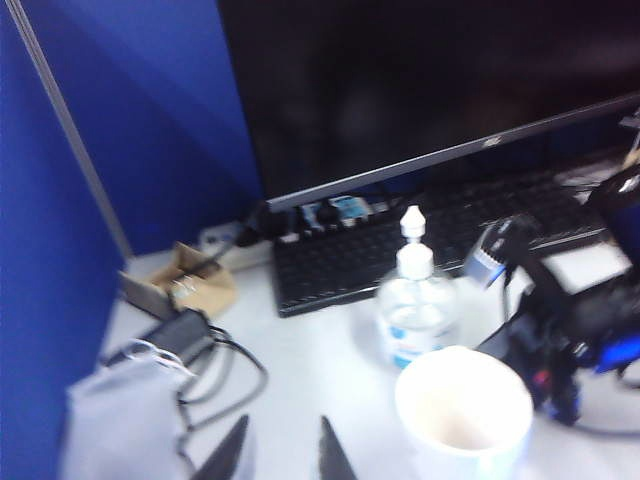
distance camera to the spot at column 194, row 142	67.7 cm
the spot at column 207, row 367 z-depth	52.7 cm
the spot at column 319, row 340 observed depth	53.6 cm
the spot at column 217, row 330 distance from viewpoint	57.1 cm
